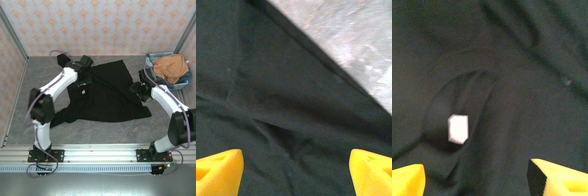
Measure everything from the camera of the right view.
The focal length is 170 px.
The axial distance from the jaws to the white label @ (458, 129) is 105 mm.
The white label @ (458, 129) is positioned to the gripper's left.
